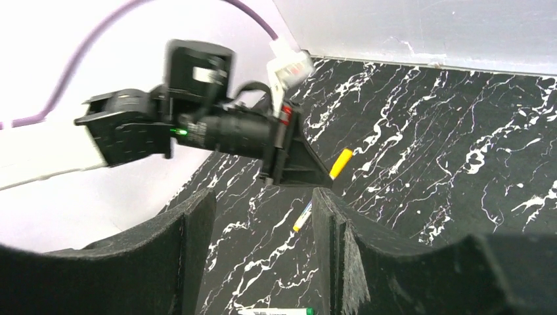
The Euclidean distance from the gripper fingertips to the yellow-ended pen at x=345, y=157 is 9 in.
